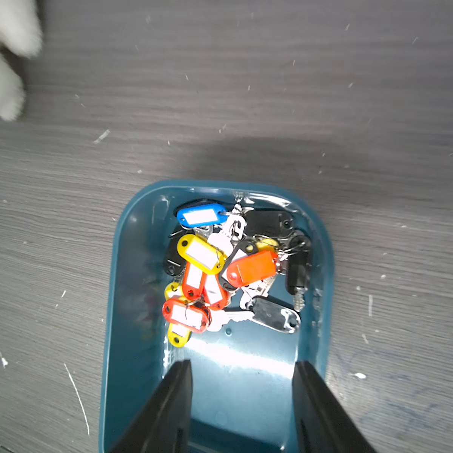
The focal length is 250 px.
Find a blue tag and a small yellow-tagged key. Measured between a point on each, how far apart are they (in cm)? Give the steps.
Blue tag: pixel (200, 216), depth ≈ 21.6 cm
Small yellow-tagged key: pixel (195, 250), depth ≈ 22.7 cm
Difference in the image plane ≈ 2.9 cm
Depth difference = 22.7 − 21.6 = 1.1 cm
Straight-line distance = √(difference in the image plane² + depth difference²) = √(2.9² + 1.1²) = 3.1 cm
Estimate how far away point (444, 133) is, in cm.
19.6
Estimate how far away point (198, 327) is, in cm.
23.9
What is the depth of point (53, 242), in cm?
30.7
